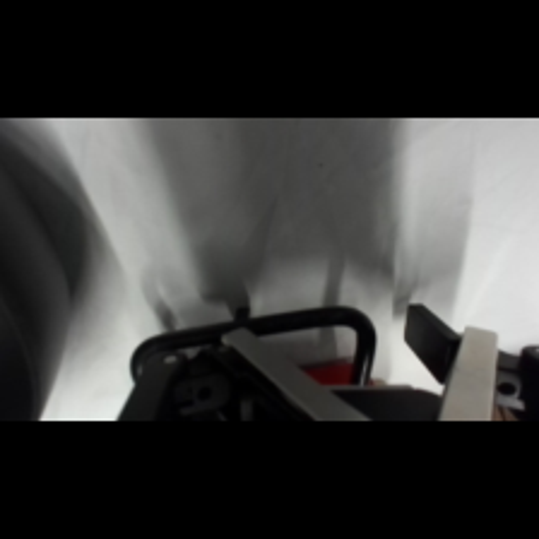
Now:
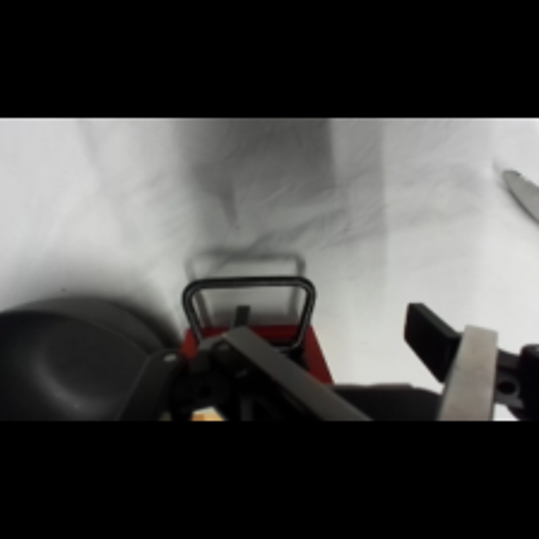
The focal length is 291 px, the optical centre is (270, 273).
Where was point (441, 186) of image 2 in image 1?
out of view
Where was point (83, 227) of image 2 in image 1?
out of view
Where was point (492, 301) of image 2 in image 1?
out of view
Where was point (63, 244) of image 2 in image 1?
out of view
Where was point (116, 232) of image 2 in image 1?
out of view
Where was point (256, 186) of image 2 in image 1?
out of view
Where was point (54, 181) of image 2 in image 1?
out of view
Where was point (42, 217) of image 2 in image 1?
out of view
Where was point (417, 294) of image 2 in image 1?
out of view
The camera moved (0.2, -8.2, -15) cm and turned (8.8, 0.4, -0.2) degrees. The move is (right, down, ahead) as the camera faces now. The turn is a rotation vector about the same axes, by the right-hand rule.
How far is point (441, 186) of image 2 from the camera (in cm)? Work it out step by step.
Match in image 1: out of view, so can't triangulate
Estimated depth ≈ 24.0 cm
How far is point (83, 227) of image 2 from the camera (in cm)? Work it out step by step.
Match in image 1: out of view, so can't triangulate
Estimated depth ≈ 23.2 cm
